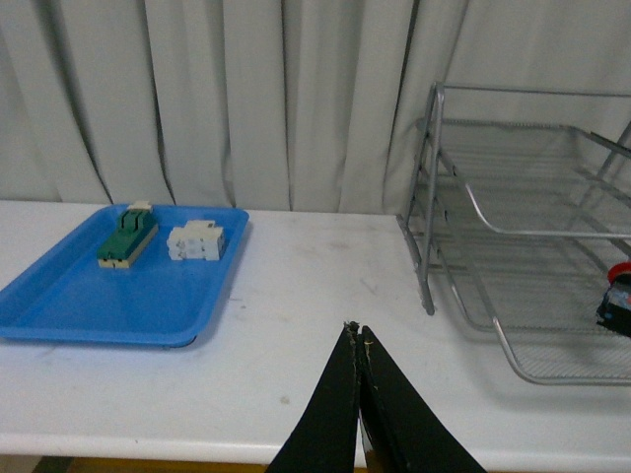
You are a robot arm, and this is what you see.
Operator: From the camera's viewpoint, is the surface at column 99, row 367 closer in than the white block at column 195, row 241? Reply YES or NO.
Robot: YES.
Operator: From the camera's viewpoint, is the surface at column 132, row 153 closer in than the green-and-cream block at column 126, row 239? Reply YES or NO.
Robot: NO.
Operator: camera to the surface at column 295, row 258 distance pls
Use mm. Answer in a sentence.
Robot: From the lens, the surface at column 295, row 258 is about 608 millimetres away.
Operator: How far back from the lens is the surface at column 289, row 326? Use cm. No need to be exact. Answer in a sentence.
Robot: Relative to the camera, the surface at column 289, row 326 sits at a depth of 48 centimetres.
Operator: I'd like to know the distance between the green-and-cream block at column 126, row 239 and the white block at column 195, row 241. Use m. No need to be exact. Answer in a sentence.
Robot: The actual distance between the green-and-cream block at column 126, row 239 and the white block at column 195, row 241 is close to 0.10 metres.
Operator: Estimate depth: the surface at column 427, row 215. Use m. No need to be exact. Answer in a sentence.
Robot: From where the picture was taken, the surface at column 427, row 215 is about 0.52 metres away.
